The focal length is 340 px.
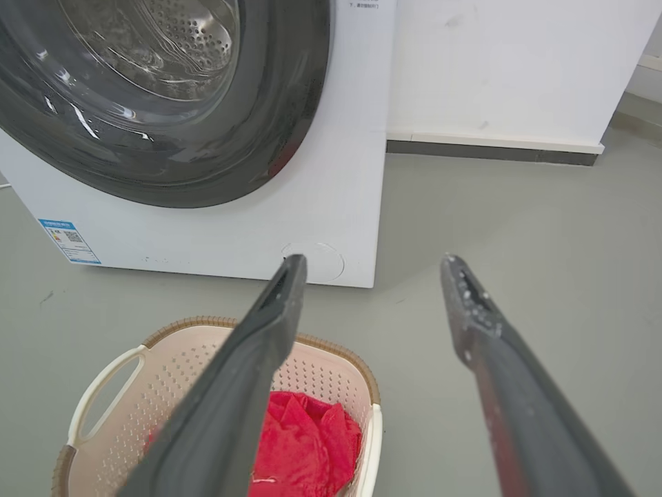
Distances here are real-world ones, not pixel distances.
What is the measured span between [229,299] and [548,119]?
0.99 meters

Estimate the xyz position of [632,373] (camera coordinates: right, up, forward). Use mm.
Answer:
(504, -211, 509)

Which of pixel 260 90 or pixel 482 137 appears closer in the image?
pixel 260 90

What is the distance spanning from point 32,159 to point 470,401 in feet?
2.54

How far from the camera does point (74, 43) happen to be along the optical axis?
0.46m

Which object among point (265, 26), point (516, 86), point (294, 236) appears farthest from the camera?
point (516, 86)

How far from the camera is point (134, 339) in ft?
2.08

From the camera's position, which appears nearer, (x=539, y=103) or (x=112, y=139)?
(x=112, y=139)

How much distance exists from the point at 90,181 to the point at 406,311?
1.794ft

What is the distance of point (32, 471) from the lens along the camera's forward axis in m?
0.49

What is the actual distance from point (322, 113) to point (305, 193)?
12.7 cm

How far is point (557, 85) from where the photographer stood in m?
0.86

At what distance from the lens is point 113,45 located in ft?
1.54

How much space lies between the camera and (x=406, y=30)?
85.1 centimetres

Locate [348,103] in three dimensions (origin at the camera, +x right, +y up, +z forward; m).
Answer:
(0.021, 0.176, 0.412)

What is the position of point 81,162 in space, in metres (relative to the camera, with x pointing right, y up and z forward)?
(-0.342, 0.118, 0.494)

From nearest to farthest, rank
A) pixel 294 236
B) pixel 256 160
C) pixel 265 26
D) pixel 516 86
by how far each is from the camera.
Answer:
pixel 265 26
pixel 256 160
pixel 294 236
pixel 516 86

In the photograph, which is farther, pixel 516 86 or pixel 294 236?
pixel 516 86

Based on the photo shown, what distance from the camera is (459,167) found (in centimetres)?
101.5

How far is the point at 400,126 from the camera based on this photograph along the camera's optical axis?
1.04 m

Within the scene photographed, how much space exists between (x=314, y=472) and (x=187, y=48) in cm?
54.8

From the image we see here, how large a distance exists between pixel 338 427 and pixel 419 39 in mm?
919

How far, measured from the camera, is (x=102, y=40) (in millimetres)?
466
